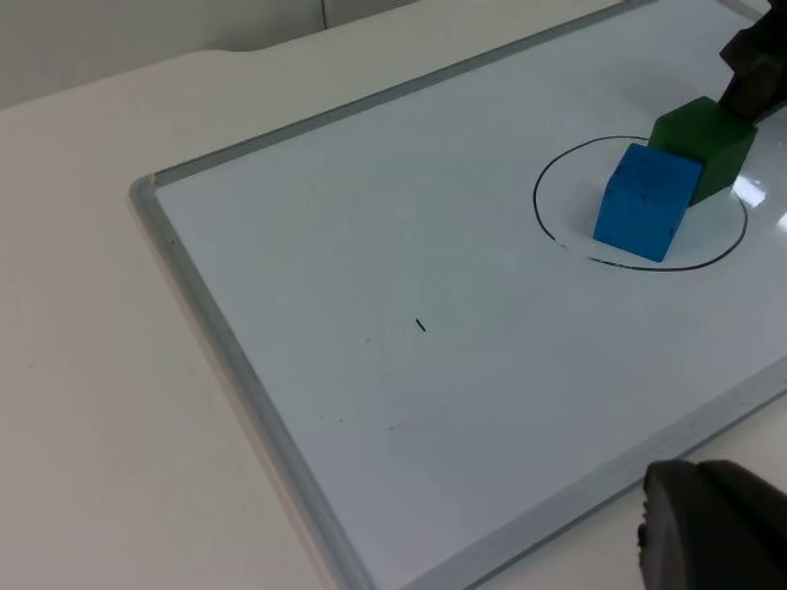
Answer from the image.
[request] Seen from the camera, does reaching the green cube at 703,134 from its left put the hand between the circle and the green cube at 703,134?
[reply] Yes
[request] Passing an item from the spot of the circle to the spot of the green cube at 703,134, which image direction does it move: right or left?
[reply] Right
